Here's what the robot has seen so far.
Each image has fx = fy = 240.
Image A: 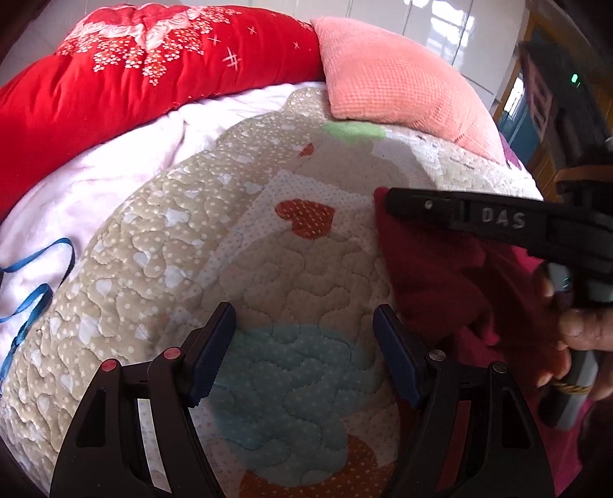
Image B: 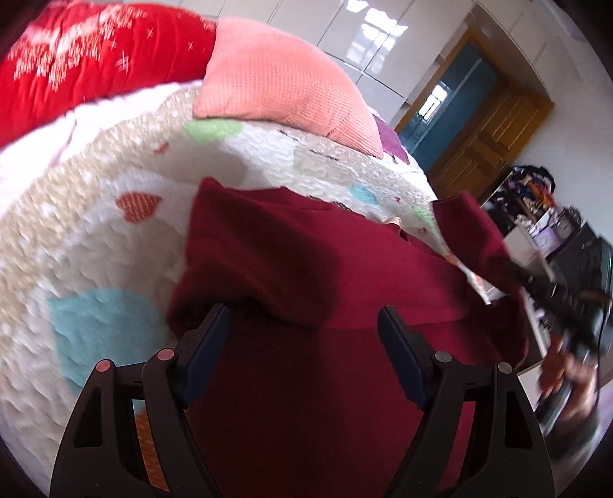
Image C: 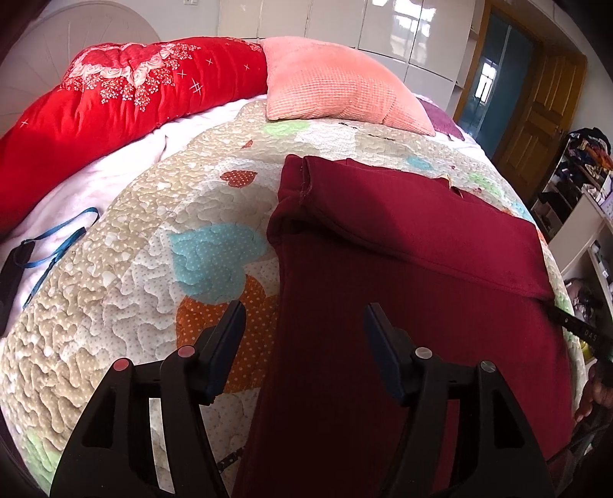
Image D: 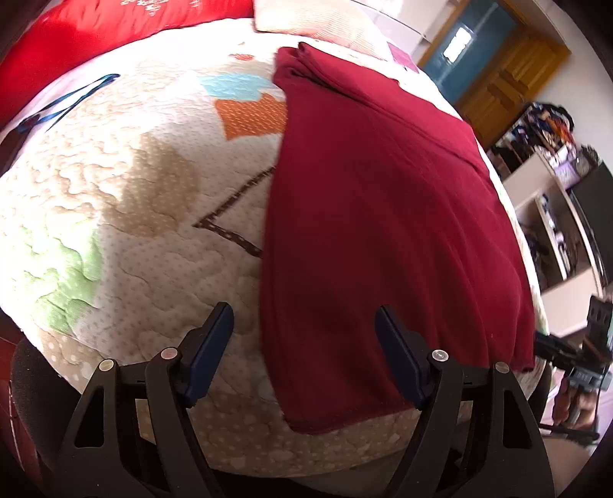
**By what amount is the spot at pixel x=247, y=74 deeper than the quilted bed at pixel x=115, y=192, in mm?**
128 millimetres.

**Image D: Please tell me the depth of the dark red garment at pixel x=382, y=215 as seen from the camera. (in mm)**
169 millimetres.

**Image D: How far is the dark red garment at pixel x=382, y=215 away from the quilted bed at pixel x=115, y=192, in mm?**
188 millimetres.

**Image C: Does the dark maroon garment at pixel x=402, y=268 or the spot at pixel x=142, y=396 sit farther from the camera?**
The dark maroon garment at pixel x=402, y=268.

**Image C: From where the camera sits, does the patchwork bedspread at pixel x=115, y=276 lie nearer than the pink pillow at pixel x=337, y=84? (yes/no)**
Yes.

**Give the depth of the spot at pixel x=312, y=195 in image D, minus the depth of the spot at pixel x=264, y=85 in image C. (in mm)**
-380 millimetres.

